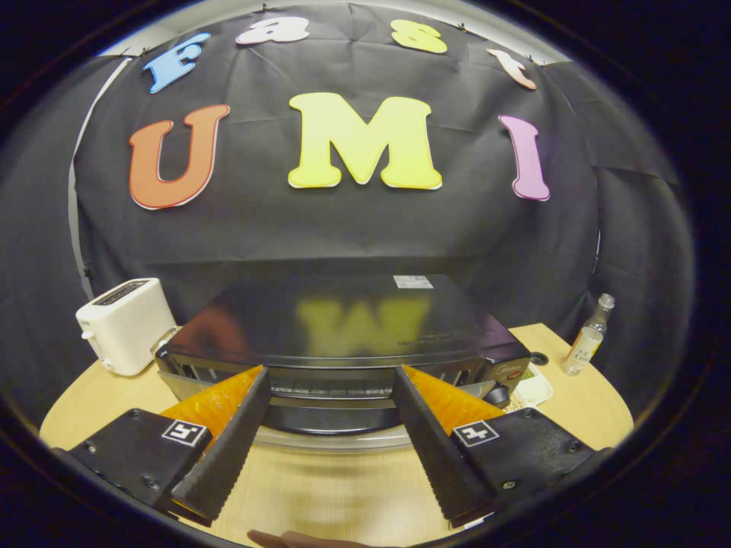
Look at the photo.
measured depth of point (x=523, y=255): 62.1 cm
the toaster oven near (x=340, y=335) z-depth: 20.6 cm
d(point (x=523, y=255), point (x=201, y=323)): 77.6 cm
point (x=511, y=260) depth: 61.9 cm
